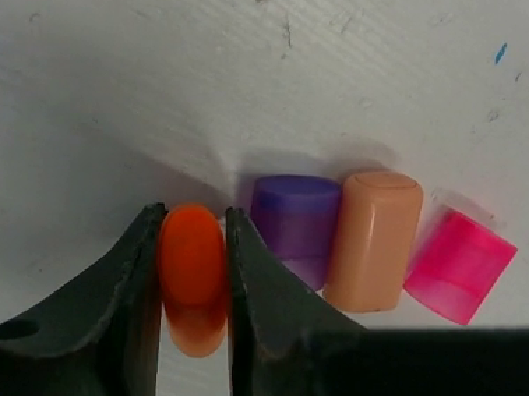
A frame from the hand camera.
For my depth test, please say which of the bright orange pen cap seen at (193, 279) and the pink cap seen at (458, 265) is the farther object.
The pink cap is the more distant one.

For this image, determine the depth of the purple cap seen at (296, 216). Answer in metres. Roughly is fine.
0.15 m or so.

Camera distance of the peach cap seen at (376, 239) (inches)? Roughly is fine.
It's roughly 6 in from the lens.

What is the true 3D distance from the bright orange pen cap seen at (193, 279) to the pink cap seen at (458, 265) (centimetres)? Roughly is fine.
Estimated: 9 cm.

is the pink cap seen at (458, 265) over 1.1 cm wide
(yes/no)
Yes

